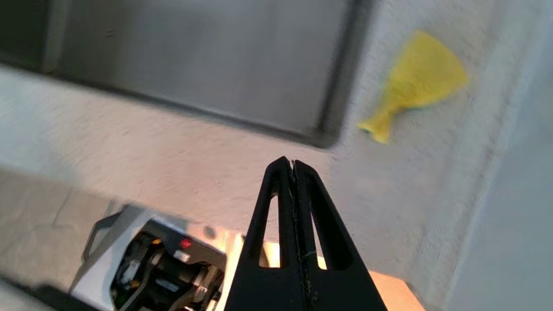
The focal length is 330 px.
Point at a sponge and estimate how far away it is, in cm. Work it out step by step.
Location: (416, 81)
Endpoints: (373, 139), (448, 48)
Span in the image = sqrt((448 - 373)^2 + (139 - 48)^2) = 118 px
Real span: about 10.3 cm
Distance from the camera = focal length * real span / span in the image = 330 * 10.3 / 118 = 28.8 cm
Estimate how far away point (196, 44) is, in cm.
54.2
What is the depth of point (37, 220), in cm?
132.7
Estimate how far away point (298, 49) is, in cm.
52.1
